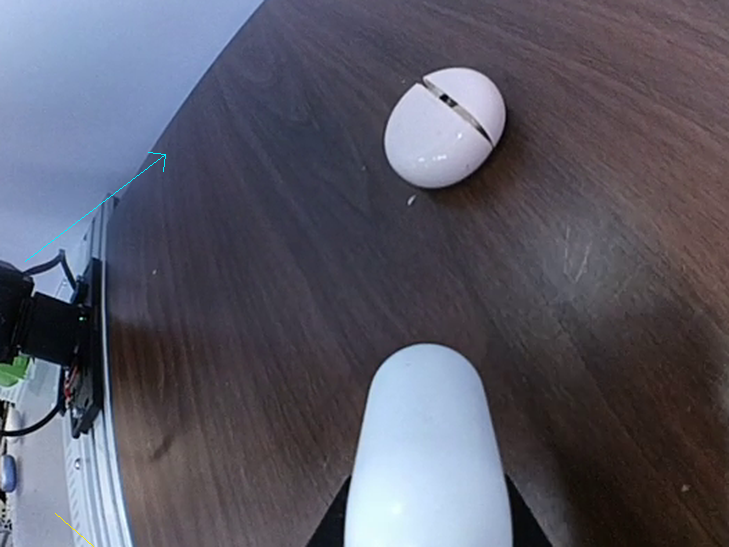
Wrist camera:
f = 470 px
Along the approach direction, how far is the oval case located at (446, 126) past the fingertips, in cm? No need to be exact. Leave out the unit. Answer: 11
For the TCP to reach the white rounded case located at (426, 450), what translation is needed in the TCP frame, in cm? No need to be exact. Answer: 0 to the left, 3 up, 1 back
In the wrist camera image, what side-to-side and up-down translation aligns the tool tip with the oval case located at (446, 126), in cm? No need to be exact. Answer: 1 to the right, 6 up
